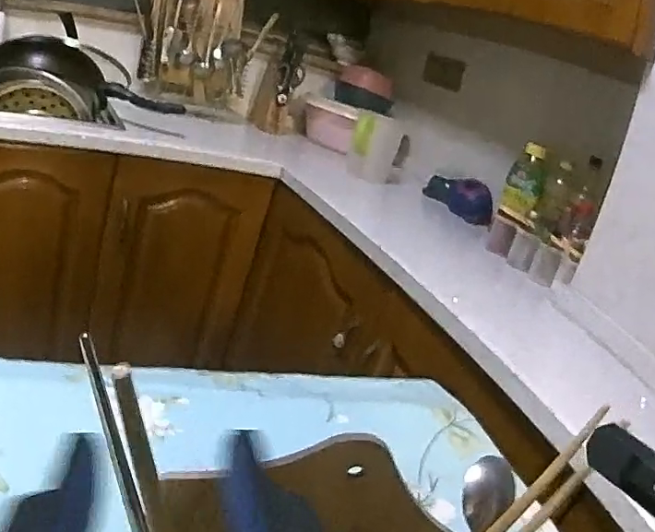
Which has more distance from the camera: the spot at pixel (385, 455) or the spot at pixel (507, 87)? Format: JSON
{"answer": "spot at pixel (507, 87)"}
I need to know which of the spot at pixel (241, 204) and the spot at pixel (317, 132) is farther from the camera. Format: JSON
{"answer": "spot at pixel (317, 132)"}
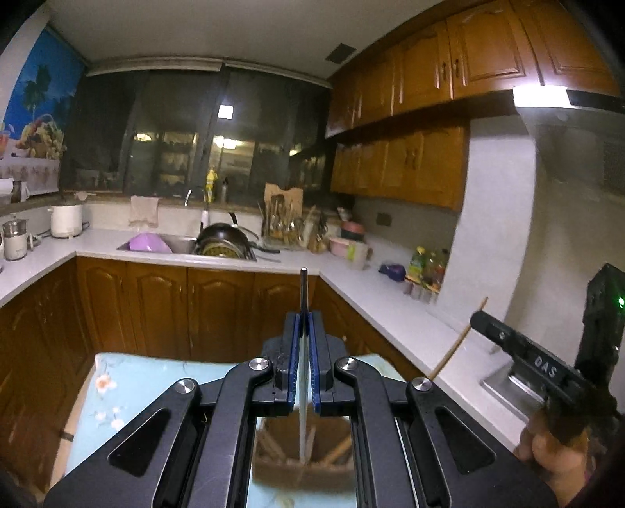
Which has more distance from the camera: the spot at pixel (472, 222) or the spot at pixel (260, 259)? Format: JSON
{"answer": "spot at pixel (260, 259)"}
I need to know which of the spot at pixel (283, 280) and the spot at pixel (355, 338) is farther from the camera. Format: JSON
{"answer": "spot at pixel (283, 280)"}
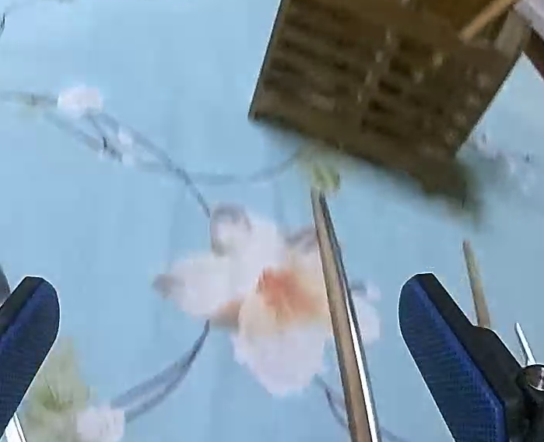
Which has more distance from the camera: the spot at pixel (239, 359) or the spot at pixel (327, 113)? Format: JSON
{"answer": "spot at pixel (327, 113)"}
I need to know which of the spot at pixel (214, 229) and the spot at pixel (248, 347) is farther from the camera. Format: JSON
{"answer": "spot at pixel (214, 229)"}
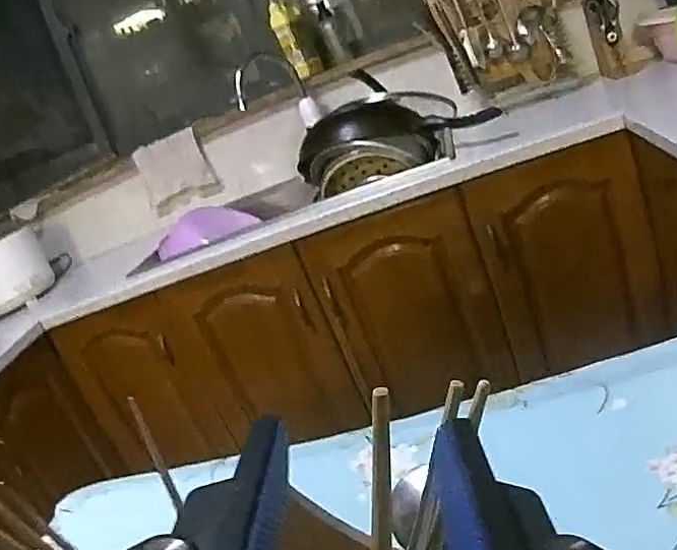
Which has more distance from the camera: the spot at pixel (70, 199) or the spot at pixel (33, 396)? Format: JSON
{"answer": "spot at pixel (70, 199)"}
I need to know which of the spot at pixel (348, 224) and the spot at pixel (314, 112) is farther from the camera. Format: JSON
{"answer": "spot at pixel (314, 112)"}
